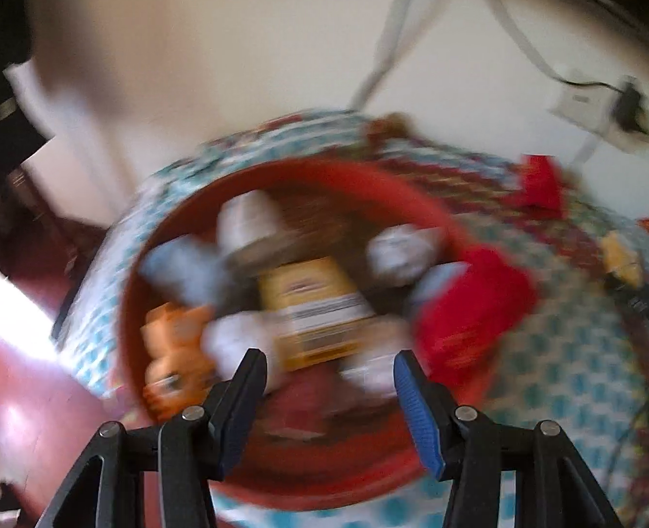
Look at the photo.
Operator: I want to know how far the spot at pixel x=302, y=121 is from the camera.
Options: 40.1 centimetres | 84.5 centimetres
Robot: 40.1 centimetres
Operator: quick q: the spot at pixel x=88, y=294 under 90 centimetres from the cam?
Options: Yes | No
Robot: Yes
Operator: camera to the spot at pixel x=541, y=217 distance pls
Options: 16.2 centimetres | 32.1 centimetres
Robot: 32.1 centimetres
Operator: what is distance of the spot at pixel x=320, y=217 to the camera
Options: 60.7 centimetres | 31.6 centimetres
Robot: 31.6 centimetres
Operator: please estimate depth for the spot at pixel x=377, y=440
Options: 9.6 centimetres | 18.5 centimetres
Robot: 18.5 centimetres
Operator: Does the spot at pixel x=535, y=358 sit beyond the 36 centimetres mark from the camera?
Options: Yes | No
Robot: No
